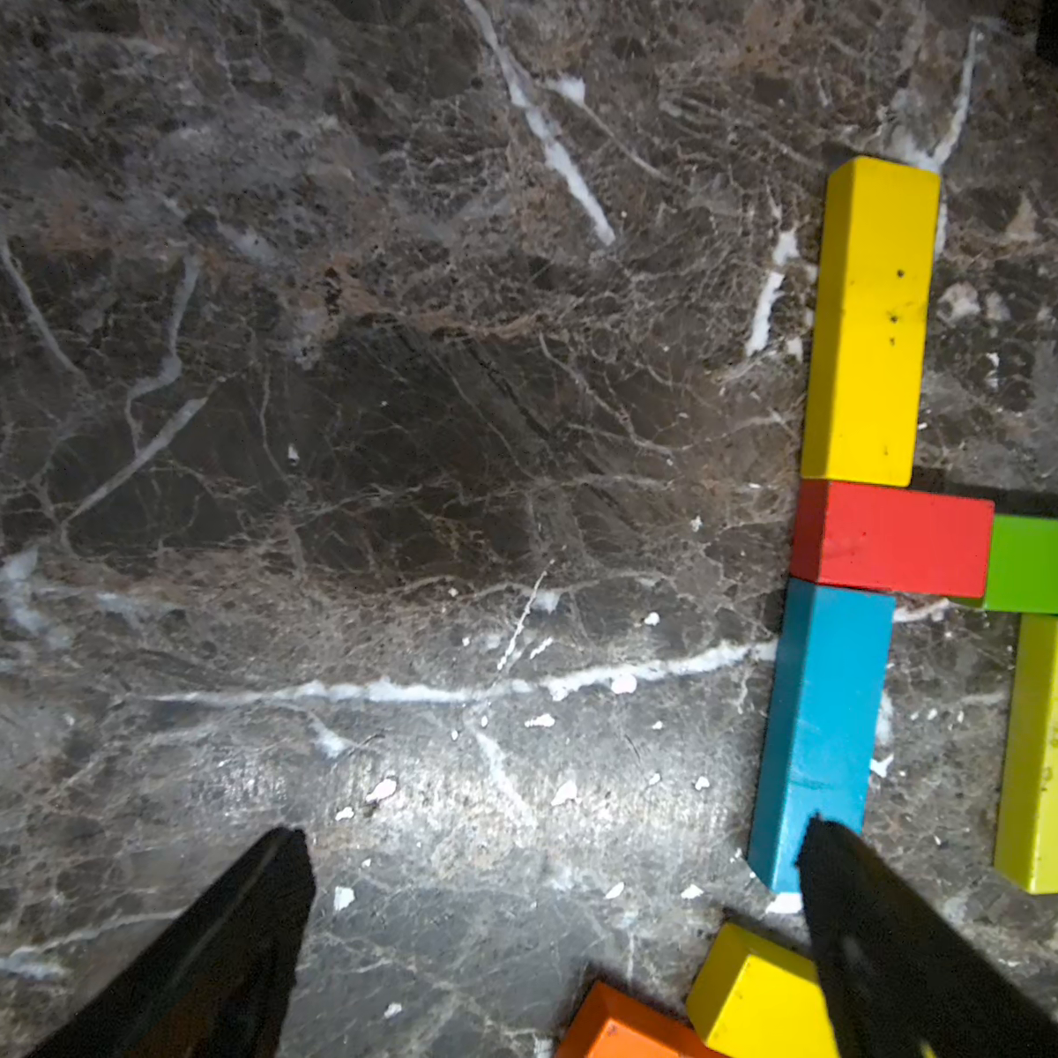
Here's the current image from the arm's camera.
the yellow bar at pixel <881, 196> est. width - 3.3 centimeters
depth at the yellow bar at pixel <881, 196> - 17.7 centimeters
